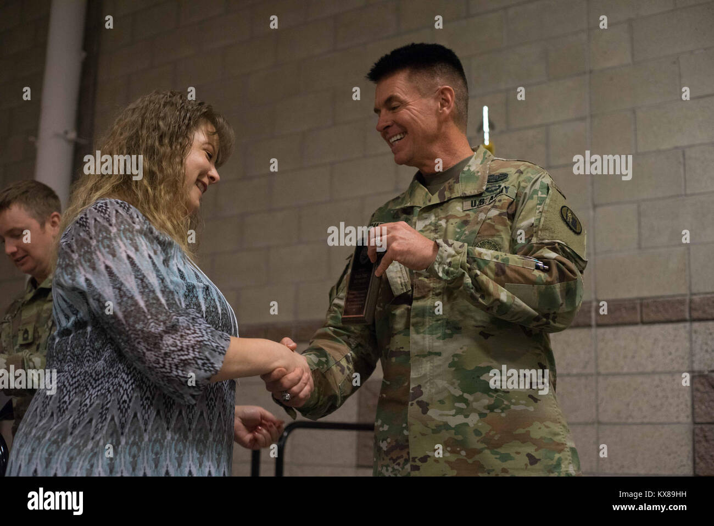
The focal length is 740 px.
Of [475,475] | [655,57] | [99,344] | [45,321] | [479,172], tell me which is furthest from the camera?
[655,57]

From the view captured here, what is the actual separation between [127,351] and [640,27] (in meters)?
3.04

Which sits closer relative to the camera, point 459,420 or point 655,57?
point 459,420

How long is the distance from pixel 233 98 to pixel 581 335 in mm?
2809

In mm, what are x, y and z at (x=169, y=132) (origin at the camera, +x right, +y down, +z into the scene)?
(-442, -308, 1756)

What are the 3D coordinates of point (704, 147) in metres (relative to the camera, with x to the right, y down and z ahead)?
(1.55, -0.51, 3.31)

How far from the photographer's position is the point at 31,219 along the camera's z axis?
116 inches

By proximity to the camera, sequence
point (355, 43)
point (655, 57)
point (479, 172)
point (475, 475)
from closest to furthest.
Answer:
point (475, 475) → point (479, 172) → point (655, 57) → point (355, 43)

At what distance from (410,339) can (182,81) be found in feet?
12.5

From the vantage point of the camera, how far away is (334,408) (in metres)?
2.15

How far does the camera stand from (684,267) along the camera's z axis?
10.8ft

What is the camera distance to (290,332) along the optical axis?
4.43m

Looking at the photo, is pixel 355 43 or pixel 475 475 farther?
pixel 355 43

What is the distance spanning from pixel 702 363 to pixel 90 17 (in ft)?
16.1

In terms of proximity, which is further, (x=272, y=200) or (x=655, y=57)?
(x=272, y=200)

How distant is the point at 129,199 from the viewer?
1.66 metres

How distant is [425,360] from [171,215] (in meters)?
0.77

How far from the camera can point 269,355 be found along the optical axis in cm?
159

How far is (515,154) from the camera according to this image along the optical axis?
3.80 metres

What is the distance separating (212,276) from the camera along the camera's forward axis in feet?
16.0

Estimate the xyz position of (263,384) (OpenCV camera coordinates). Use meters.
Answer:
(-0.56, 0.73, 4.45)

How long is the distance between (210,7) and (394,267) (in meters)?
3.73

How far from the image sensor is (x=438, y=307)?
80.2 inches
